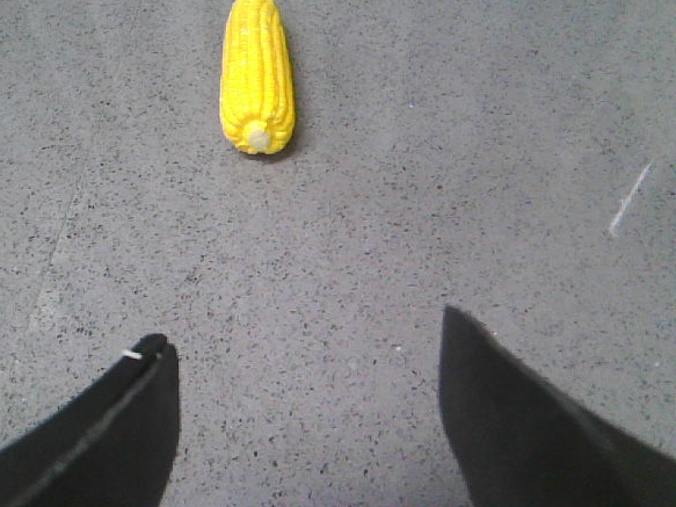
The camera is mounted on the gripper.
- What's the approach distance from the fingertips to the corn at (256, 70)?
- Approx. 29.0 cm
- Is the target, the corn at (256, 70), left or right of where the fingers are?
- Left
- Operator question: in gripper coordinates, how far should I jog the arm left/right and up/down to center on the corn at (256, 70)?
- Left 3.5 cm, then up 2.8 cm
